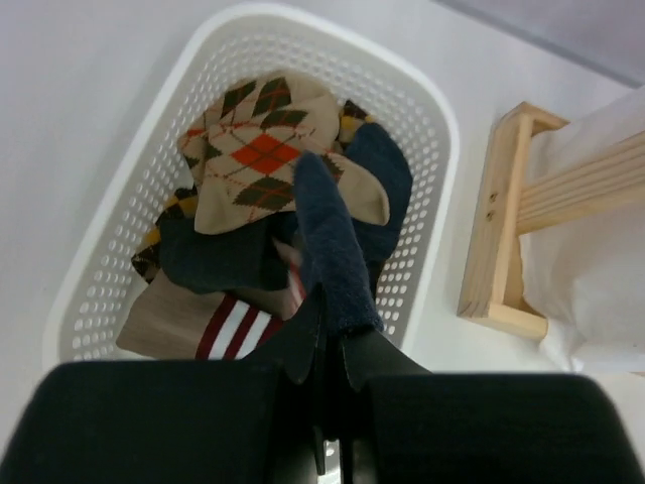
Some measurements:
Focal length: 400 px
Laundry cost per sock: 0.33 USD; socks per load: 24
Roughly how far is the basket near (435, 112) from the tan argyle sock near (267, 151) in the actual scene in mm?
Roughly 155 millimeters
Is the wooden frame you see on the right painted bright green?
No, it's bare, light-coloured wood.
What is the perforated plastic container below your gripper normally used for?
It is normally used for holding and storing household items such as laundry.
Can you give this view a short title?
Sorting socks at the basket
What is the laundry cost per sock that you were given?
The laundry cost is 0.33 USD per sock.
